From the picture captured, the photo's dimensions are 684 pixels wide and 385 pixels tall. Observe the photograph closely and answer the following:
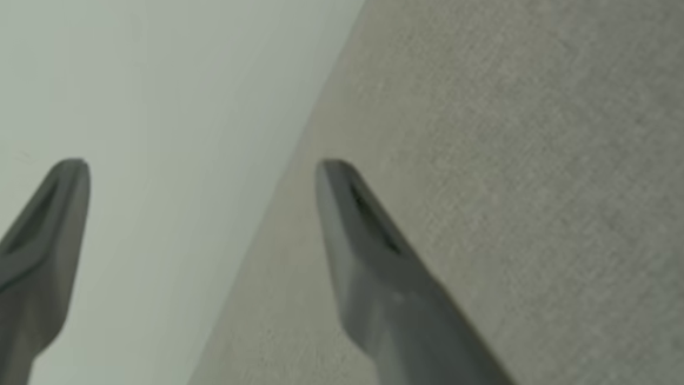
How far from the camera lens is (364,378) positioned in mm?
296

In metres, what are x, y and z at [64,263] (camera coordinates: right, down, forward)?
(-0.043, 0.012, 0.084)

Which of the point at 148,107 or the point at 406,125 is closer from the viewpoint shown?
the point at 406,125

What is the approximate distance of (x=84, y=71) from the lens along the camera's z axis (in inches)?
23.09

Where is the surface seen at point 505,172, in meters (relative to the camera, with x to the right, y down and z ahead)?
(0.060, -0.008, 0.239)

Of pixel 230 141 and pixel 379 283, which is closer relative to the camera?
pixel 379 283

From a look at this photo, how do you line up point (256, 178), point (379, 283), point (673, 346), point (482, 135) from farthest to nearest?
1. point (256, 178)
2. point (482, 135)
3. point (673, 346)
4. point (379, 283)

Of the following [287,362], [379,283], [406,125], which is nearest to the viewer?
[379,283]

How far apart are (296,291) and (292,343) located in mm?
34

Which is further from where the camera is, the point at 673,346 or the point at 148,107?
the point at 148,107

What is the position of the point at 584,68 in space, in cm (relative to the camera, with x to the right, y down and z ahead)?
(8.0, -4.2, 21.5)

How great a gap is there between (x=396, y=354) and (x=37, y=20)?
1.959 ft

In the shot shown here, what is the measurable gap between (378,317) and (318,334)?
0.900 ft

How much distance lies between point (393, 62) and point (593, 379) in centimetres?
20.4

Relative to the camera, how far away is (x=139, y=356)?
912 millimetres

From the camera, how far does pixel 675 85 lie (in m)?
0.187

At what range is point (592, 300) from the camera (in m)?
0.198

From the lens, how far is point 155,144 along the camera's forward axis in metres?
0.664

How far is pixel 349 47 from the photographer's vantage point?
1.426 ft

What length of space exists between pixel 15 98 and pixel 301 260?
41.9 centimetres

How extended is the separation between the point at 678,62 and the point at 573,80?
35mm

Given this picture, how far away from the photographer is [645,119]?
0.634 feet

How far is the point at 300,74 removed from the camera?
2.117 feet
